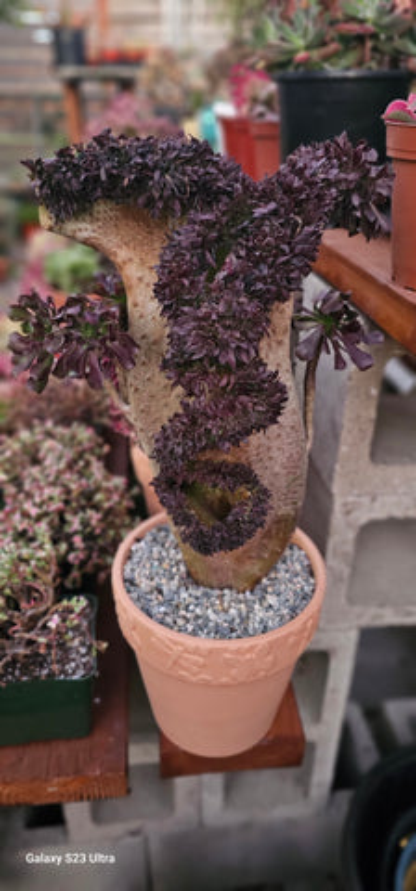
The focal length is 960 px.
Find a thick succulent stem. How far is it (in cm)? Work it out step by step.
Pixel: (164, 401)
Edges: (101, 201), (279, 554)
Size in pixels = sqrt((279 - 101)^2 + (554 - 201)^2) = 395 px
Actual size: about 30.0 cm
Distance from the camera = focal length * actual size / size in pixels = 960 * 30.0 / 395 = 72.9 cm
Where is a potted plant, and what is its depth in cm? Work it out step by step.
Pixel: (205, 377)
Edges: (194, 143), (227, 750)
Size in pixels = sqrt((227 - 194)^2 + (750 - 143)^2) = 608 px
Actual size: about 40.9 cm
Distance from the camera = focal length * actual size / size in pixels = 960 * 40.9 / 608 = 64.6 cm
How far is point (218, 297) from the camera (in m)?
0.60
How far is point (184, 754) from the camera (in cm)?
84.6
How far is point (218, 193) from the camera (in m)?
0.62
